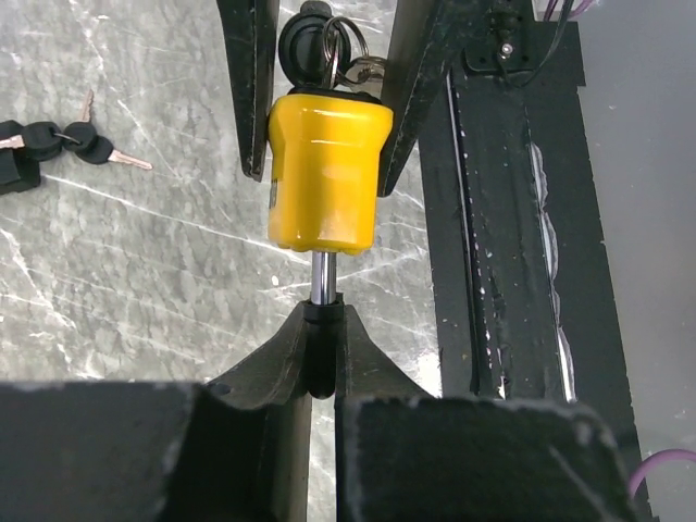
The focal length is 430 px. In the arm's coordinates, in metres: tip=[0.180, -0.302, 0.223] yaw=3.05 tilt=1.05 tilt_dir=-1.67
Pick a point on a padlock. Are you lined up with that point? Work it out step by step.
Padlock: pixel (326, 174)
Where the gripper would land if lowered vertically: (329, 314)
Gap right in the picture ≈ 0.000 m
Gap up in the picture ≈ 0.029 m
Picture right, in the arm's axes = (cos(yaw), sin(yaw)) = (cos(3.05), sin(3.05)) = (-0.996, 0.091)
Picture up, in the arm's axes = (-sin(yaw), cos(yaw)) = (-0.091, -0.996)
Move = gap right × picture right + gap up × picture up = 0.000 × (-0.996, 0.091) + 0.029 × (-0.091, -0.996) = (-0.003, -0.029) m
Target = tip + move = (0.180, -0.302) + (-0.003, -0.029) = (0.177, -0.331) m
Length of the move = √((-0.003)² + (-0.029)²) = 0.029 m
Lined up (within 0.02 m)? 0.029 ≥ 0.02, so no
